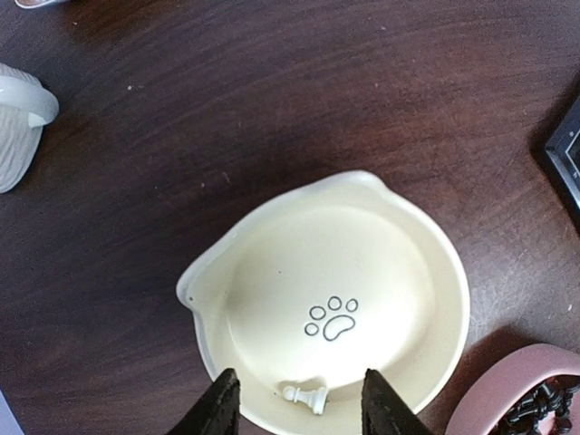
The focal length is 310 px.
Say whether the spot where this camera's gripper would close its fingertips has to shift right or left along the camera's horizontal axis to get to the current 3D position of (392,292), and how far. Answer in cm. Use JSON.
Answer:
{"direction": "right", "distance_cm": 4.8}

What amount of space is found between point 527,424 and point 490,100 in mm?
219

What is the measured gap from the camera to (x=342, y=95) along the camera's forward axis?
6.45 inches

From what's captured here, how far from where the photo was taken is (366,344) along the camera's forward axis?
6.00 inches

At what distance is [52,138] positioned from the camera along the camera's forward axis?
17.2cm

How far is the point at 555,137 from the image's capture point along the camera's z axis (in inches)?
5.63

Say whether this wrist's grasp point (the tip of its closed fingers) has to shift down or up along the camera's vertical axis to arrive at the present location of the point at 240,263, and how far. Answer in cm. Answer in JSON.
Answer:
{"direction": "up", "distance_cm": 3.4}

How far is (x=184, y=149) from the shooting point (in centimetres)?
16.7

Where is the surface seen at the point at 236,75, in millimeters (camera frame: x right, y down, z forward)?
(-37, -91, 166)

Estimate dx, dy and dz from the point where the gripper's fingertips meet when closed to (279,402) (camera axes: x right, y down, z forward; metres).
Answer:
(-0.011, 0.042, 0.053)

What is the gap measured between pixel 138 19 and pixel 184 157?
12.5 centimetres

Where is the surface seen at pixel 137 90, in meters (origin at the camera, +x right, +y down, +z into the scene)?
(-0.106, -0.090, 0.169)

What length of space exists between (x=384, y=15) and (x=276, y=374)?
231 millimetres

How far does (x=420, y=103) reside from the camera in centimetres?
16.2

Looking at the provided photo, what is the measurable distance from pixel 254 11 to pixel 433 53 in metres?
0.120

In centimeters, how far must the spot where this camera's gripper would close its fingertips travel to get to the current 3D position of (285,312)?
6.3

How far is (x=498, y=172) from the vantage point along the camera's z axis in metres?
0.160

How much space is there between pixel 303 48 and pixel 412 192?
0.356 ft

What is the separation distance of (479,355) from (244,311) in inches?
5.91

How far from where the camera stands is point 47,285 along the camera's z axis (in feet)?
0.564

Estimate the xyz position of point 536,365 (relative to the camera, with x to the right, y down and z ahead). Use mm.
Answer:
(141, 82, 129)

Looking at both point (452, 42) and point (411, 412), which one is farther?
point (452, 42)

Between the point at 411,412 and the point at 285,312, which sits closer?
the point at 411,412

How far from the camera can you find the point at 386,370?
0.498 feet
